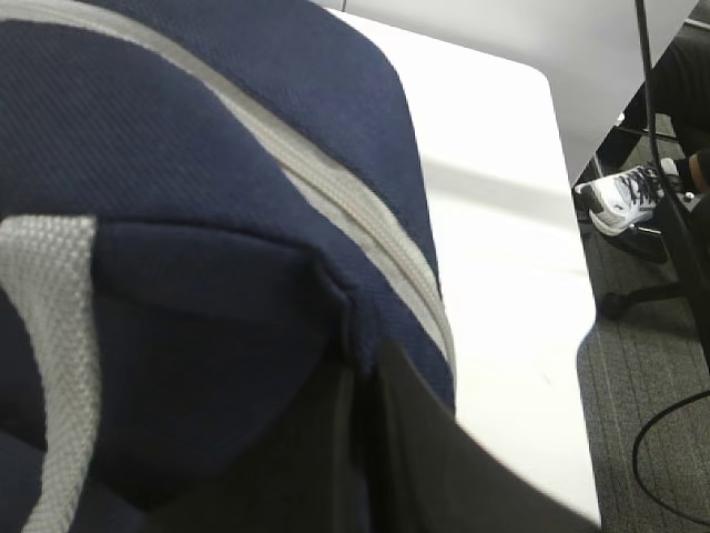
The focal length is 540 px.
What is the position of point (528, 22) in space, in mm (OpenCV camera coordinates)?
(213, -277, 677)

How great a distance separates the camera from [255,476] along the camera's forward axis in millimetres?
66

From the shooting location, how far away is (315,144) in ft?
0.401

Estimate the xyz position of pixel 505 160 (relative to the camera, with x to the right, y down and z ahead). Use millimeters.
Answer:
(142, -83, 517)

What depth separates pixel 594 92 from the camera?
0.732 metres

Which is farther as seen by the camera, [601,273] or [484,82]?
[601,273]

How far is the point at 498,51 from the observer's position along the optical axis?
0.709m

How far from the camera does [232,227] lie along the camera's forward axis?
0.317 ft

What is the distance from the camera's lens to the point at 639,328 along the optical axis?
1358mm

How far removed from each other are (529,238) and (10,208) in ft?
1.327

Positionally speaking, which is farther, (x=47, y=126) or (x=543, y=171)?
(x=543, y=171)

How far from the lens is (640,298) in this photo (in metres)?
1.343

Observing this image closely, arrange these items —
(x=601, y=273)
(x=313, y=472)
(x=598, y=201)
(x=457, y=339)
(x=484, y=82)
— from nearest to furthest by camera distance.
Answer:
(x=313, y=472), (x=457, y=339), (x=484, y=82), (x=598, y=201), (x=601, y=273)

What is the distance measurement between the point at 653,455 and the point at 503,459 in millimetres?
1038

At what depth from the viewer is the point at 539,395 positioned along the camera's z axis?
1.136 feet

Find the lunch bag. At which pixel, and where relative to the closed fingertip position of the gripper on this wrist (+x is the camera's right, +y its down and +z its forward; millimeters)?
[201, 167], offset (-30, -46, -21)

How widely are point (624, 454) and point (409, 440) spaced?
1240 millimetres

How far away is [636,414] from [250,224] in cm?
131.2
